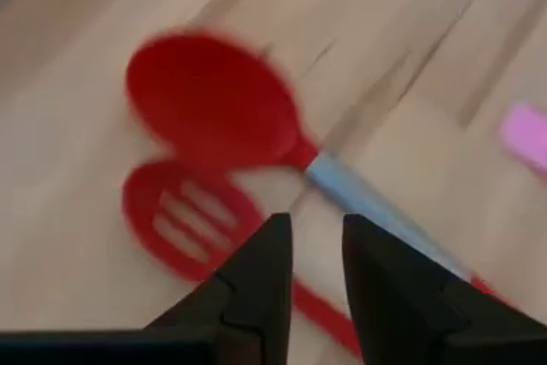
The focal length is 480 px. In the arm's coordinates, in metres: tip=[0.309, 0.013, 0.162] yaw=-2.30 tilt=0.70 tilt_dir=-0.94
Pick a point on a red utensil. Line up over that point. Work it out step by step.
Red utensil: pixel (191, 213)
Where the gripper would land: (244, 281)
Error right in the image ≈ -0.030 m
Error up in the image ≈ 0.034 m
Image right, in the arm's axes = (cos(yaw), sin(yaw)) = (cos(-2.30), sin(-2.30)) = (-0.666, -0.746)
Image up, in the arm's axes = (-sin(yaw), cos(yaw)) = (0.746, -0.666)
Move = error right * image right + error up * image up = -0.030 * (-0.666, -0.746) + 0.034 * (0.746, -0.666) = (0.045, 0.000) m
New position = tip + move = (0.309, 0.013) + (0.045, 0.000) = (0.354, 0.013) m
Length of the move = sqrt(0.045^2 + 0.000^2) = 0.045 m
Lined up already (within 0.02 m)? 0.045 >= 0.02, so no
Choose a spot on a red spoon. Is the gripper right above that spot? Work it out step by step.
Red spoon: pixel (207, 93)
Where the gripper would land: (244, 281)
Error right in the image ≈ -0.025 m
Error up in the image ≈ 0.090 m
Image right, in the arm's axes = (cos(yaw), sin(yaw)) = (cos(-2.30), sin(-2.30)) = (-0.666, -0.746)
Image up, in the arm's axes = (-sin(yaw), cos(yaw)) = (0.746, -0.666)
Move = error right * image right + error up * image up = -0.025 * (-0.666, -0.746) + 0.090 * (0.746, -0.666) = (0.084, -0.041) m
New position = tip + move = (0.309, 0.013) + (0.084, -0.041) = (0.393, -0.028) m
Length of the move = sqrt(0.084^2 + (-0.041)^2) = 0.093 m
Lined up (within 0.02 m)? 0.093 >= 0.02, so no
